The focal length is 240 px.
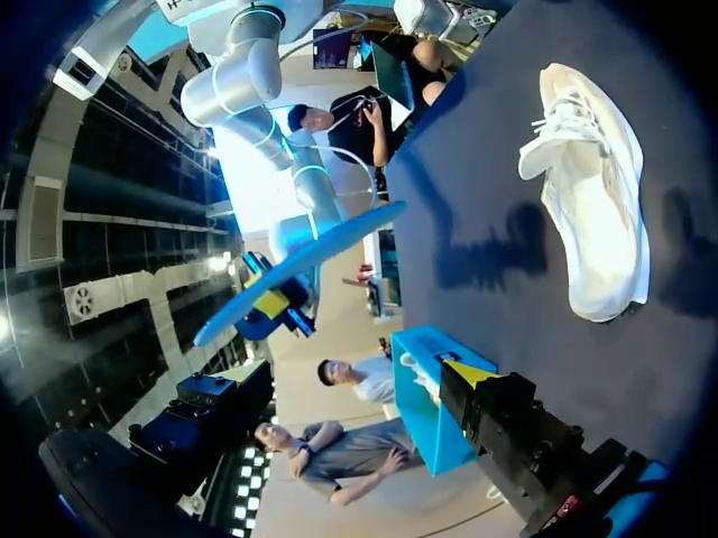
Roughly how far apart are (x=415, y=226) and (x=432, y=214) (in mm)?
141

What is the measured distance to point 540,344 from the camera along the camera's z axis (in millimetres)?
291

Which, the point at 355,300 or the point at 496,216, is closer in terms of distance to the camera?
the point at 496,216

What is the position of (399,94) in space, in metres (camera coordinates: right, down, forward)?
(0.193, -0.809, 0.831)

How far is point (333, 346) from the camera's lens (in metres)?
2.665

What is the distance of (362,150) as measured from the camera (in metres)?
1.299

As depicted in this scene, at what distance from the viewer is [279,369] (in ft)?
8.511

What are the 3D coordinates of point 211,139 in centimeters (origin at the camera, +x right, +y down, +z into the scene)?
(-361.9, -335.4, 437.7)

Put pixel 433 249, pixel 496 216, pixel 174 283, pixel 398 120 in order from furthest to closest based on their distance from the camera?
pixel 174 283
pixel 398 120
pixel 433 249
pixel 496 216

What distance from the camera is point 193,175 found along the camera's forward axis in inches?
163.78

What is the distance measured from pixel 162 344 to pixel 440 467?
468.7cm

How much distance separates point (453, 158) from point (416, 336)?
505 mm

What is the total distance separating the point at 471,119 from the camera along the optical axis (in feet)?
1.195

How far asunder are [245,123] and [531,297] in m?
0.607

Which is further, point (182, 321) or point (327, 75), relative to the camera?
point (182, 321)

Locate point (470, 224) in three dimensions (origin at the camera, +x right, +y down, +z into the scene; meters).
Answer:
(0.248, -0.108, 0.469)

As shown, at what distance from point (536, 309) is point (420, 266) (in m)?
0.512

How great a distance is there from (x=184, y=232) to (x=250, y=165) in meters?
3.708

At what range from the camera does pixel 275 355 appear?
2.628 m

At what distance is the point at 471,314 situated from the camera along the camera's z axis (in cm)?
50.9

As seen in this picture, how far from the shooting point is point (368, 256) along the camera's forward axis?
1974mm

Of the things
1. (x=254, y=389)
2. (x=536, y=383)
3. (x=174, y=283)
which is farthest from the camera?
(x=174, y=283)
